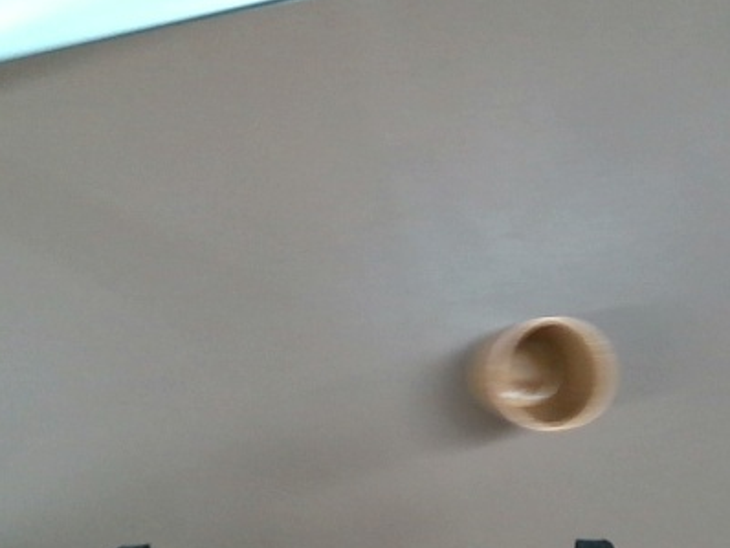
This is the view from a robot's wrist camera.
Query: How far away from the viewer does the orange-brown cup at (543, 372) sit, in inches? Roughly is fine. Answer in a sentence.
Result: It's roughly 23 inches from the lens.
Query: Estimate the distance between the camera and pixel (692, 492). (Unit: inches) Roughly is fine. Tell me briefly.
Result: Approximately 24 inches.
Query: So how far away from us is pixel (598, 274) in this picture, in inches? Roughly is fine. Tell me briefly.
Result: 25 inches, roughly.
